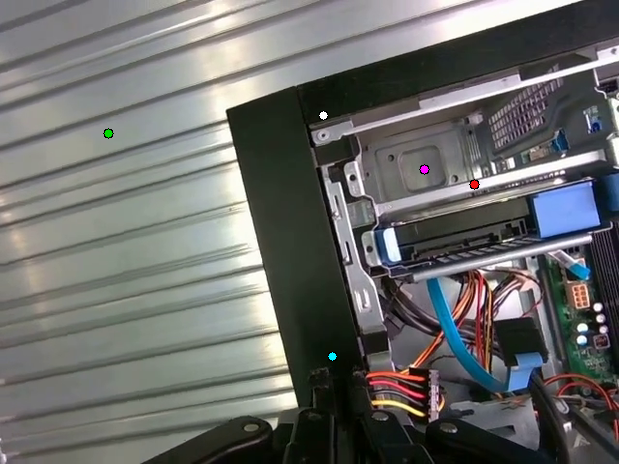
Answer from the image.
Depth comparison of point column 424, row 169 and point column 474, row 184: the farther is point column 424, row 169.
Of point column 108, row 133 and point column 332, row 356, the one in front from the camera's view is point column 332, row 356.
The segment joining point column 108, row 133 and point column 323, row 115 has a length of 11.7 inches.
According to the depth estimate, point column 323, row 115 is 7.0 inches from the camera.
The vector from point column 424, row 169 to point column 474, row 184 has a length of 6.1 inches.
